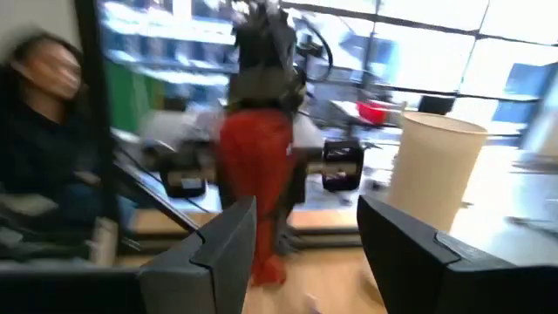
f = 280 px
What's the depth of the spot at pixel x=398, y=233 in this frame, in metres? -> 0.075 metres
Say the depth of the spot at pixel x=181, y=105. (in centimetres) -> 343.3 centimetres
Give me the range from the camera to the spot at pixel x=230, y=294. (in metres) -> 0.073 metres
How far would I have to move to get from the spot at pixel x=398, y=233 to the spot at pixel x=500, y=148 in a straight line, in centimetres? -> 580.4 centimetres
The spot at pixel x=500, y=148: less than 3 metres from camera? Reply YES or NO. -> NO
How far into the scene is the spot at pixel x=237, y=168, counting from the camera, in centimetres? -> 22.3 centimetres
